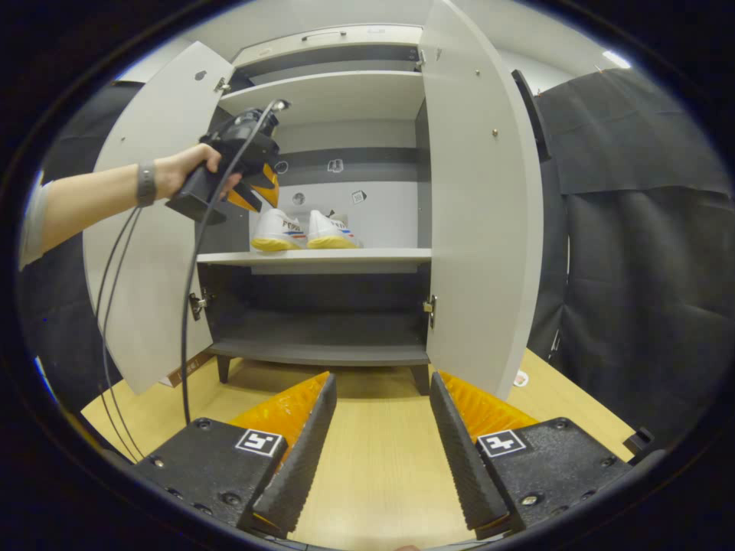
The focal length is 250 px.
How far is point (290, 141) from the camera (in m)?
0.58
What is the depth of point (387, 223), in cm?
64.5
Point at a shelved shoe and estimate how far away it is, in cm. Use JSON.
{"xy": [278, 236], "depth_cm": 37.9}
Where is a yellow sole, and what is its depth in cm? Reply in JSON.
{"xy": [333, 242], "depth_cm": 40.4}
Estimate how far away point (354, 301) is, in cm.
66.5
